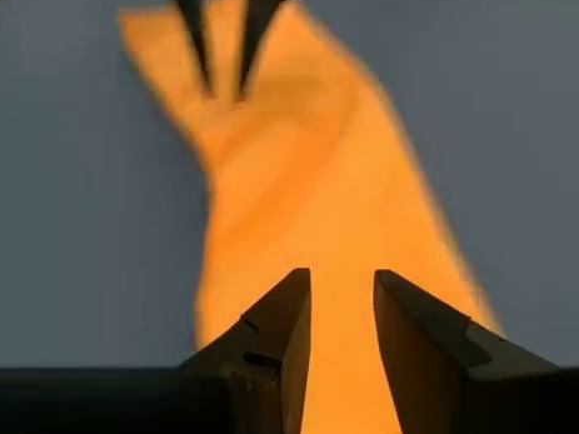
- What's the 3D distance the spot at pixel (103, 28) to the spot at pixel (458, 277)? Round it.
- roughly 37 cm
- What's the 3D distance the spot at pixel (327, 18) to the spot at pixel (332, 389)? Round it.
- roughly 35 cm
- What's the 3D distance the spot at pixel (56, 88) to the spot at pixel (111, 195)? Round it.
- roughly 12 cm
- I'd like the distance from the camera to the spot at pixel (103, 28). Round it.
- Looks like 37 cm.
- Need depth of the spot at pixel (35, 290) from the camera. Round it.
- Somewhere near 23 cm.
